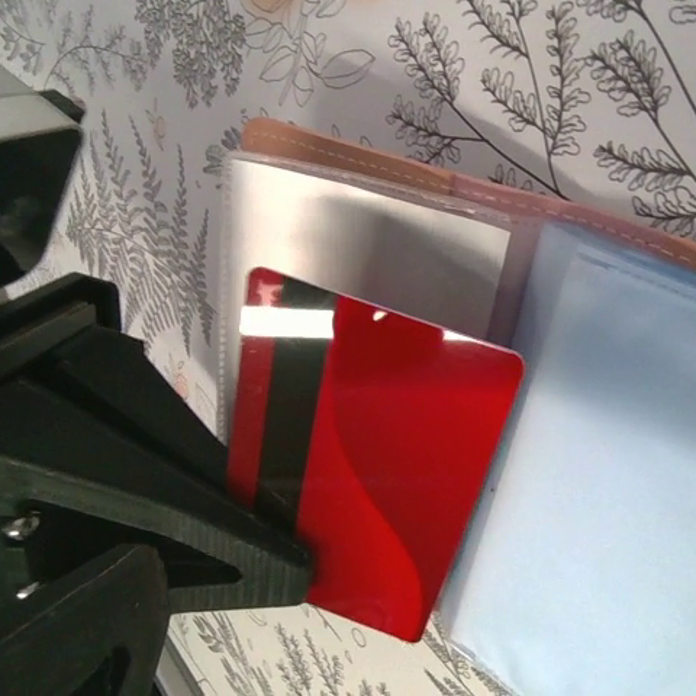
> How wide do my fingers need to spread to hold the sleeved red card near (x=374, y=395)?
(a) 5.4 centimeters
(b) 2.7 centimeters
a
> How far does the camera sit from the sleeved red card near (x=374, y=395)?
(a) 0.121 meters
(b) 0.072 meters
a
